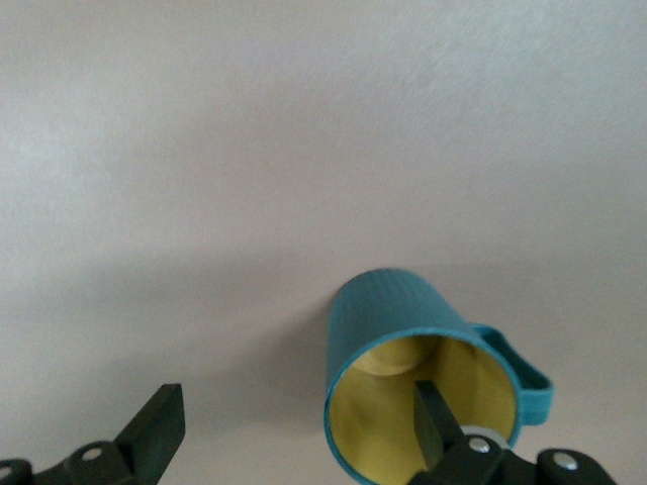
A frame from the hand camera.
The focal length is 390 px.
camera to the teal cup at (404, 323) distance pls
(in mm)
About 162 mm.
camera to pixel (129, 212) distance pls
(in mm)
About 226 mm.
camera to pixel (270, 419) distance pls
(in mm)
About 259 mm.
camera to pixel (133, 227) distance pls
(in mm)
About 228 mm.
camera to pixel (400, 93) distance pls
(in mm)
About 219 mm.
camera to pixel (252, 209) distance pls
(in mm)
About 229 mm.
Please give distance of pixel (129, 212) from the teal cup at (404, 323). (in mm)
About 168 mm.
depth from camera for pixel (540, 470)
(in mm)
About 96 mm.
